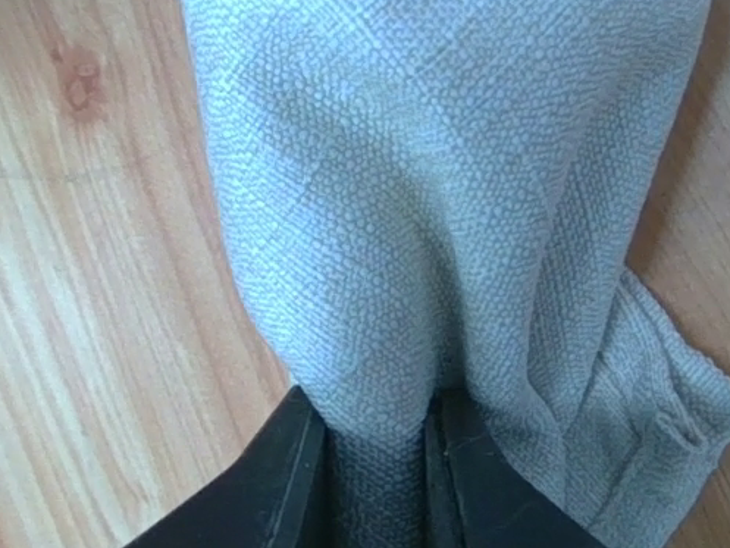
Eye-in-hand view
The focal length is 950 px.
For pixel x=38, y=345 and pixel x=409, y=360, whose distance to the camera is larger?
Pixel x=38, y=345
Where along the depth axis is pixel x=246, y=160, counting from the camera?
0.119 m
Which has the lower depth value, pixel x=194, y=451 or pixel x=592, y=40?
Pixel x=592, y=40
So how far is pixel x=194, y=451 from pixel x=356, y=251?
0.085 m
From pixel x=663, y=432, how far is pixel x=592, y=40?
0.059 m
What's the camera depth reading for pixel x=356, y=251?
0.117 m
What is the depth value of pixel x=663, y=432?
0.141 m
